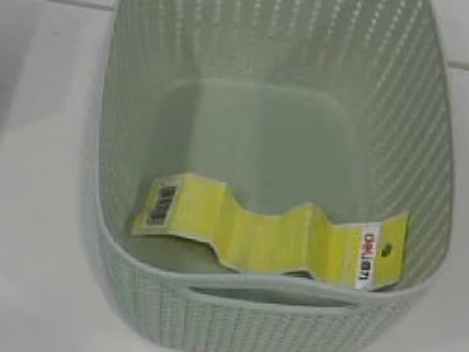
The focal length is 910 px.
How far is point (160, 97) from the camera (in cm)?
51.3
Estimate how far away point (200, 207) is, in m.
0.455
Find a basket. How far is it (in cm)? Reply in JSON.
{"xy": [278, 79], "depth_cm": 52.4}
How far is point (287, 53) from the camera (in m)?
0.514
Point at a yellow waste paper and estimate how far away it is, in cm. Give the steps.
Position in the image: (187, 205)
Edge pixels: (144, 208), (403, 258)
Span in pixels = √((403 - 144)² + (258 - 208)²) = 264 px
Physical span ≈ 13.1 cm
Distance from the camera = focal length · physical span / span in pixels = 910 · 13.1 / 264 = 45.2 cm
